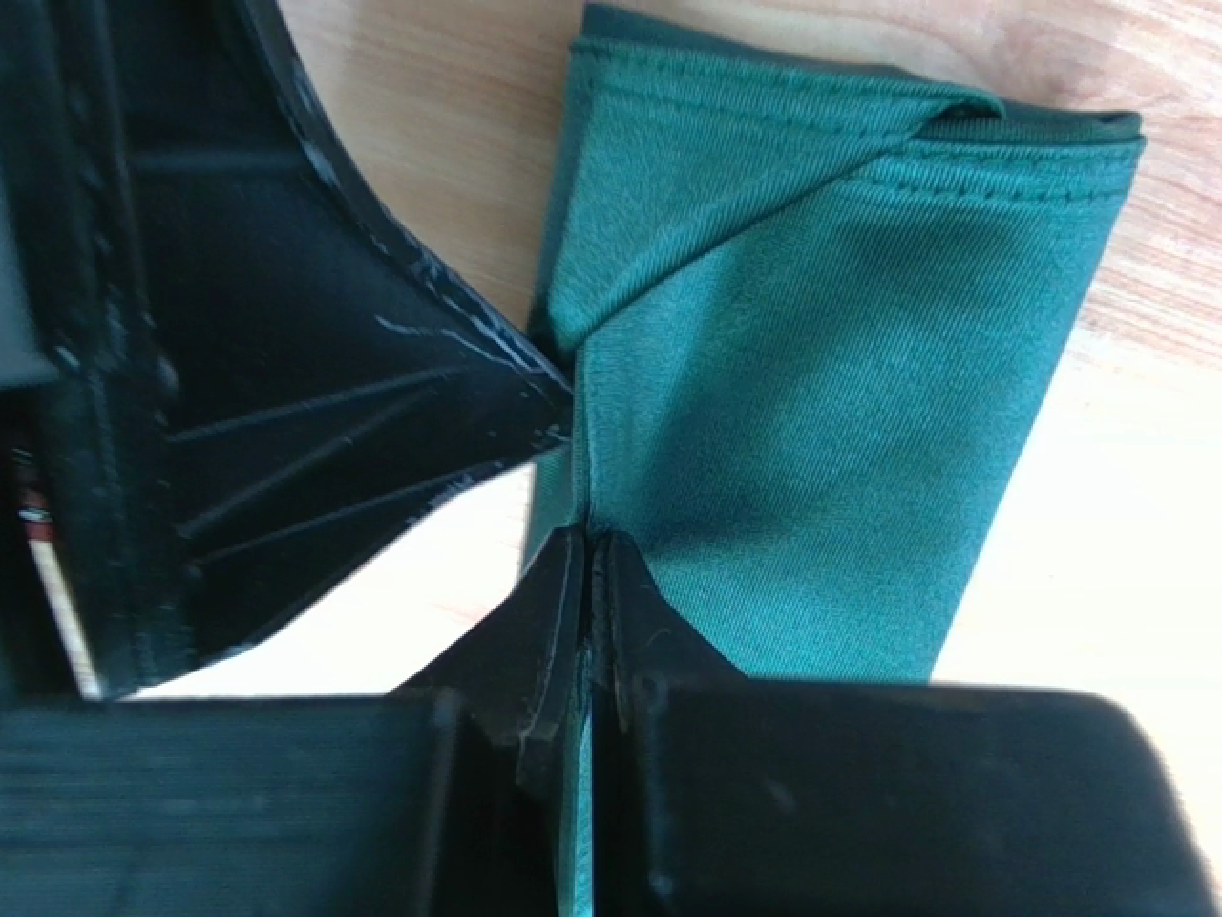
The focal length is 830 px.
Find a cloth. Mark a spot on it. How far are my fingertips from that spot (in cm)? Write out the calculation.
Where the fingertips would meet: pixel (581, 550), depth ≈ 14.9 cm
Cloth: pixel (829, 224), depth ≈ 12.5 cm
Ahead = object depth - fingertip depth = 12.5 - 14.9 = -2.4 cm
Right of the fingertips ≈ 3.8 cm
Down from the fingertips ≈ -5.2 cm
Distance = √(ahead² + right² + down²) = √((-2.4)² + 3.8² + (-5.2)²) = 6.9 cm
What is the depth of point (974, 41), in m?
0.129
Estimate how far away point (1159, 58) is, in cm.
12.6
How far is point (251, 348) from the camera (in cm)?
9.2
